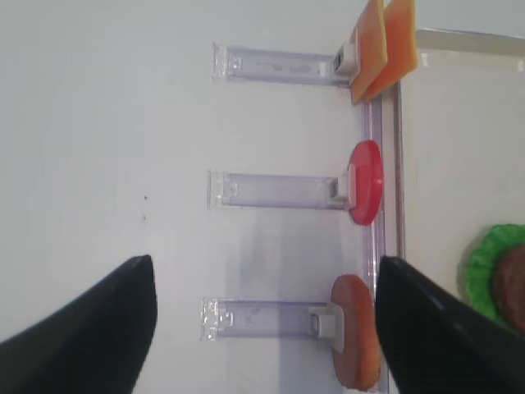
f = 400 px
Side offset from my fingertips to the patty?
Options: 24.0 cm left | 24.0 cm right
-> 24.0 cm right
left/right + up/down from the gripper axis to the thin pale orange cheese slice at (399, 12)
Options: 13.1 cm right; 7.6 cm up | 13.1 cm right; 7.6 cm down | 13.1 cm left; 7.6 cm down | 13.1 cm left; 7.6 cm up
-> 13.1 cm right; 7.6 cm up
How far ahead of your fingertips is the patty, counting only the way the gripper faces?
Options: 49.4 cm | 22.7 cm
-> 22.7 cm
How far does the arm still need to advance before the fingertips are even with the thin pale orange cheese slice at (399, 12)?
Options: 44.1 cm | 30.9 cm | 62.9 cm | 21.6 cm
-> 30.9 cm
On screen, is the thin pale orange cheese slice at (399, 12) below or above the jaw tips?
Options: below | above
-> above
